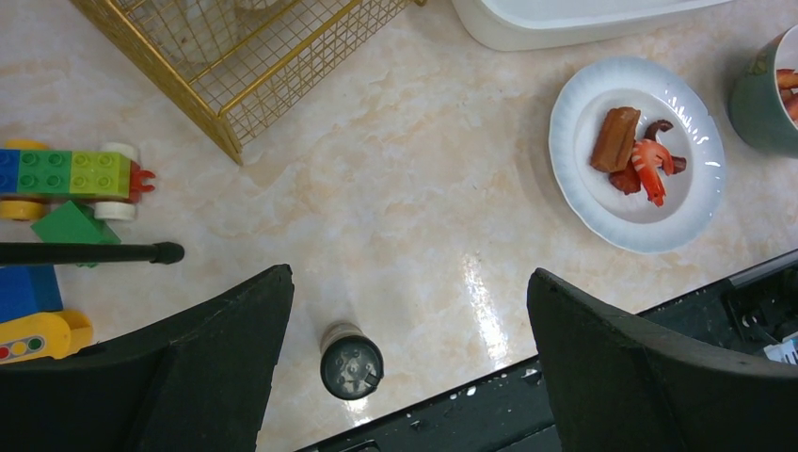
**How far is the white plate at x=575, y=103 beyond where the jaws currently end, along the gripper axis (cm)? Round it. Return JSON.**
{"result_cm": 28}

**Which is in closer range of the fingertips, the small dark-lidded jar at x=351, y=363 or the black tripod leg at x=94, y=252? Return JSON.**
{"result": "small dark-lidded jar"}

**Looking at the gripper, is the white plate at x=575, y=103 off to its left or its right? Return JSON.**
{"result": "right"}

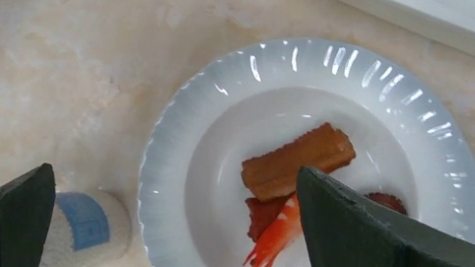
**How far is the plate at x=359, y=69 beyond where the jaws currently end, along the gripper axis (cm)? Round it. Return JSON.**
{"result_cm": 12}

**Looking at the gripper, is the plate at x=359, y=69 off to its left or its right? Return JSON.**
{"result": "right"}

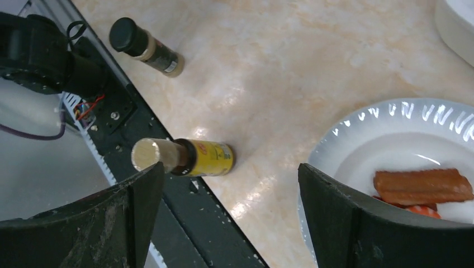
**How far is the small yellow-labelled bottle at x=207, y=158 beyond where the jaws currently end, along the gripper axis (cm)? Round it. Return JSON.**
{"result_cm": 6}

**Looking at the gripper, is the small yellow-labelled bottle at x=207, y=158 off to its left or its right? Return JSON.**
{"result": "left"}

